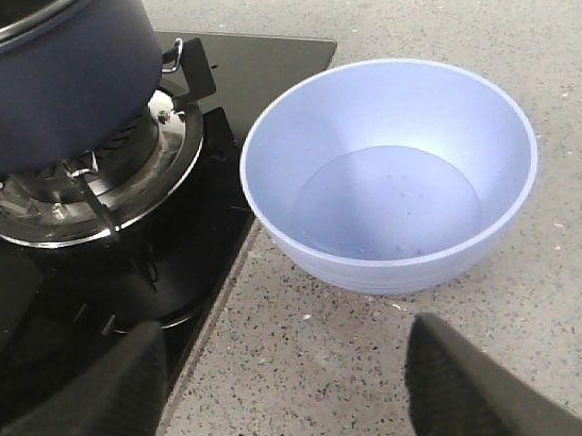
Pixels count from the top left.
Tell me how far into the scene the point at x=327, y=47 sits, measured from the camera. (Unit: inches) Somewhere near 18in.
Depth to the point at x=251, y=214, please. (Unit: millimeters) 346mm from the camera.
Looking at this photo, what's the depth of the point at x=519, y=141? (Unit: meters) Approximately 0.26m.
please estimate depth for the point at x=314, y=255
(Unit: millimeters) Depth: 229mm.
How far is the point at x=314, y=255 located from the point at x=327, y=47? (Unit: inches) Roughly 11in in a straight line.
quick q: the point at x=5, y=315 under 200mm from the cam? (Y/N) N.
